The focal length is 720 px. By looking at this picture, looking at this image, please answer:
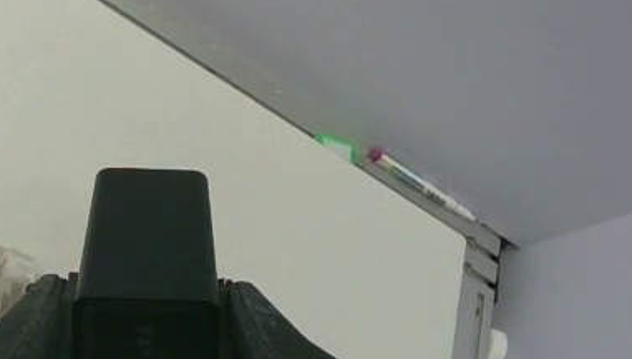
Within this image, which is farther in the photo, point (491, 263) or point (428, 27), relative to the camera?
point (491, 263)

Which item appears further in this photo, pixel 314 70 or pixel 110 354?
pixel 314 70

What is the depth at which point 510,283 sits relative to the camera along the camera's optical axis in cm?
72.7

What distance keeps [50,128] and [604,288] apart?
462mm

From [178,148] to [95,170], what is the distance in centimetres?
7.3

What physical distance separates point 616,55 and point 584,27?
0.033 metres

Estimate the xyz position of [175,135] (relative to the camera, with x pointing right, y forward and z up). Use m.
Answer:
(-0.106, 0.535, 0.033)

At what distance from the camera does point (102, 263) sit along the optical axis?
0.417ft

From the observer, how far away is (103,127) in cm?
50.0

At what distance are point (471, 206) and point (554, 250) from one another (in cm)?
8.1

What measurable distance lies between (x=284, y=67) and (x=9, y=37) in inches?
9.12

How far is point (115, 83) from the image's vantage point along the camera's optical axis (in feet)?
1.704

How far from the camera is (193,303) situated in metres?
0.121

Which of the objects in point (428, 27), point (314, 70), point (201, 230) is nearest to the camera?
point (201, 230)

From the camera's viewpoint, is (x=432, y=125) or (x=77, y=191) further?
(x=432, y=125)

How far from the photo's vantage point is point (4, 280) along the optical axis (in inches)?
16.25

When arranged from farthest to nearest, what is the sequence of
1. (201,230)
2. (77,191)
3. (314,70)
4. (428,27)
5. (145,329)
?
(314,70) → (428,27) → (77,191) → (201,230) → (145,329)

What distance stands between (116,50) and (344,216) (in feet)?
0.747

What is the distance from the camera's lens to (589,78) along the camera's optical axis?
0.563 metres

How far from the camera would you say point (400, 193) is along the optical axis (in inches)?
26.48

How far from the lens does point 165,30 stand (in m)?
0.573

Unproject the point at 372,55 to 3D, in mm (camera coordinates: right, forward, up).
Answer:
(41, 585, 96)

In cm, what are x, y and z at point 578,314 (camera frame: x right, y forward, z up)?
(21.1, 65.0, -11.2)
